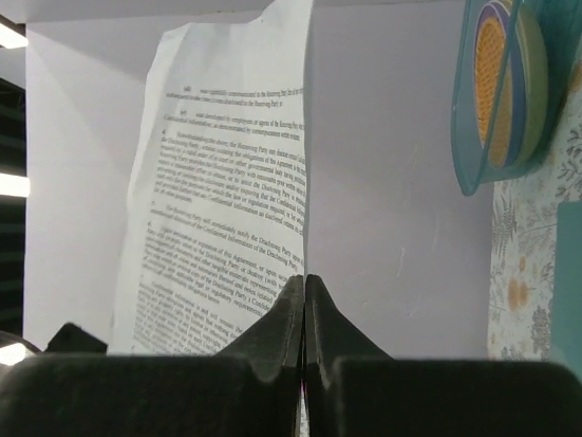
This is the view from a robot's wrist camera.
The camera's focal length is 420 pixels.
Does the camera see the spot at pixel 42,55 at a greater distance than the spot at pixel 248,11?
Yes.
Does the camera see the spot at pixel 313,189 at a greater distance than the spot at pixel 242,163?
Yes.
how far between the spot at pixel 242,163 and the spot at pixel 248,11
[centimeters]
69.1 cm.
